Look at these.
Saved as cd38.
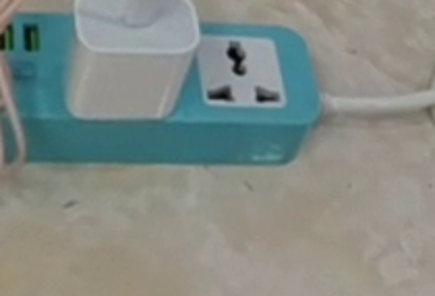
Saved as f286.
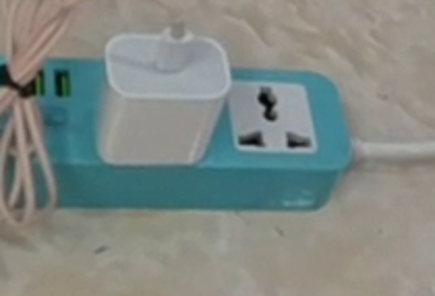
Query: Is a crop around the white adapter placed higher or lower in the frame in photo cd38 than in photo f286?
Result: higher
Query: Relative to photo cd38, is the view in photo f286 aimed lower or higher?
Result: higher
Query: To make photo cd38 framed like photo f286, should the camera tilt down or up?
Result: up
